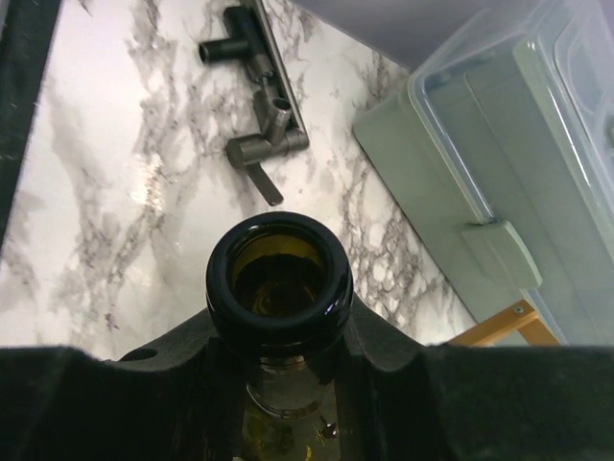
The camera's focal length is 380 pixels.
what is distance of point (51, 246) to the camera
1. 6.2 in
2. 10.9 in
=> 2
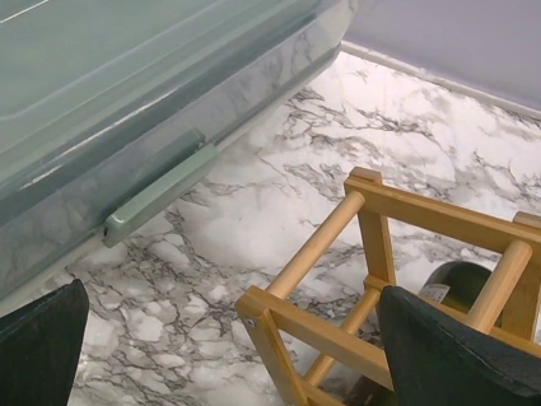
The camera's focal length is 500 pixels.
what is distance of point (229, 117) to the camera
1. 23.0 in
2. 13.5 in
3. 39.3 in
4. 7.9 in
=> 2
